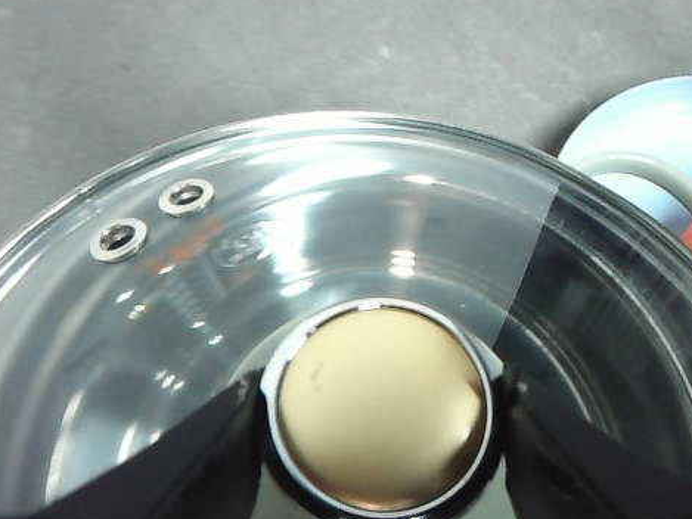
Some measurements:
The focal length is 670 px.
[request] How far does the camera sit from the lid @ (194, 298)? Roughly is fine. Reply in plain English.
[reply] The camera is 218 millimetres from the lid @ (194, 298).
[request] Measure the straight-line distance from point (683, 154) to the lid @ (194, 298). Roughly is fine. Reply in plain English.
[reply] They're about 309 millimetres apart.
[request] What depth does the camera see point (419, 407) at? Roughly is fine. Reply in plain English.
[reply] Looks like 112 millimetres.
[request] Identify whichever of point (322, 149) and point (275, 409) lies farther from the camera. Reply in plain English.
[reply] I think point (322, 149).
